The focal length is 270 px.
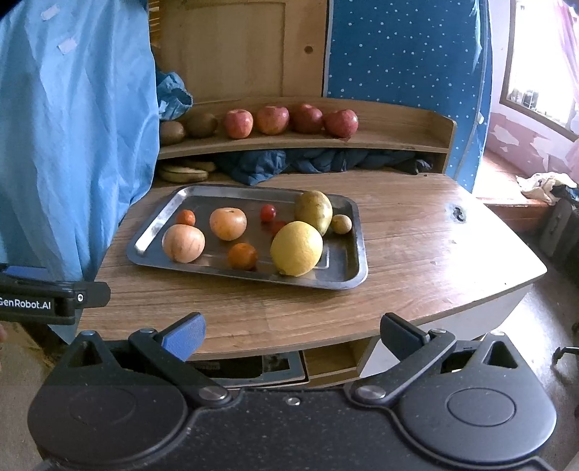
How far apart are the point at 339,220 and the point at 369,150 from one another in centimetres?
27.0

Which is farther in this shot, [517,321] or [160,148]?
[517,321]

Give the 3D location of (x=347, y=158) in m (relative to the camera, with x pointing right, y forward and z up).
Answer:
(0.117, 0.536, 0.189)

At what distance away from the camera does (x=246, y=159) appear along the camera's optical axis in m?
0.488

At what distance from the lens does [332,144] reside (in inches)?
19.85

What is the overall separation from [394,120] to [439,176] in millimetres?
177

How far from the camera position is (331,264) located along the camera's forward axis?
0.330m

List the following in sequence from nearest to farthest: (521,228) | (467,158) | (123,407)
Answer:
(123,407), (467,158), (521,228)

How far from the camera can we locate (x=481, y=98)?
1.662ft

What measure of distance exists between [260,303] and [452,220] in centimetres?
36.4

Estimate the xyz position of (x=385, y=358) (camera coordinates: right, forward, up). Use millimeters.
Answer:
(128, 335, -149)

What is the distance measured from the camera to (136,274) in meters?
0.299

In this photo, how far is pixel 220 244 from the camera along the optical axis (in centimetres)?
34.8

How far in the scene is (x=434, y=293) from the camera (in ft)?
0.963

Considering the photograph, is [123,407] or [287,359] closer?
[123,407]

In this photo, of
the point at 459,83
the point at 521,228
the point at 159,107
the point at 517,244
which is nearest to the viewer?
the point at 517,244

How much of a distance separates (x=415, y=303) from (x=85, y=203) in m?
0.471

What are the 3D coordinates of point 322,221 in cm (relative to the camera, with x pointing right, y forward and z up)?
(4.0, 34.5, 3.5)

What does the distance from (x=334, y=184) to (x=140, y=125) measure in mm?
371

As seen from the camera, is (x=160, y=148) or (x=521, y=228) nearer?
(x=160, y=148)

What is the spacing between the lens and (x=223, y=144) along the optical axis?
473 mm

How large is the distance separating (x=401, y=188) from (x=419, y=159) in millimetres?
132

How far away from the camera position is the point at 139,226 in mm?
376
